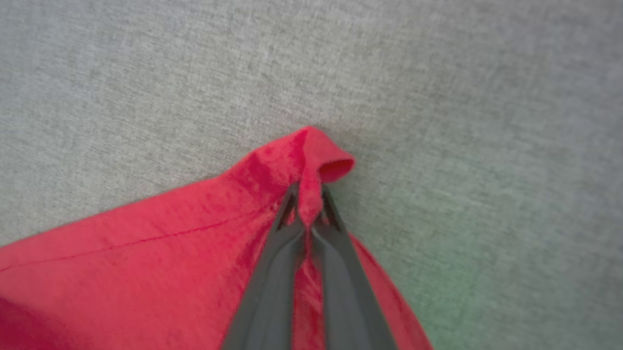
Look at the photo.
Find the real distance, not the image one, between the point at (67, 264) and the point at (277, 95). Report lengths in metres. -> 0.114m
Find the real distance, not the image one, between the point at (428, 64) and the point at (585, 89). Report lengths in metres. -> 0.048m
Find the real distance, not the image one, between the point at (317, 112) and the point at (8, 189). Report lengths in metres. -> 0.144m
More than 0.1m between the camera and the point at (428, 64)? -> no
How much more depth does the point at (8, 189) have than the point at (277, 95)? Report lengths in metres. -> 0.021m
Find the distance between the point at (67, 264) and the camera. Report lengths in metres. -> 0.107m
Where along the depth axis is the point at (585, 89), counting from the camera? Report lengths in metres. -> 0.081m
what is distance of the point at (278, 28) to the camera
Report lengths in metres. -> 0.088m
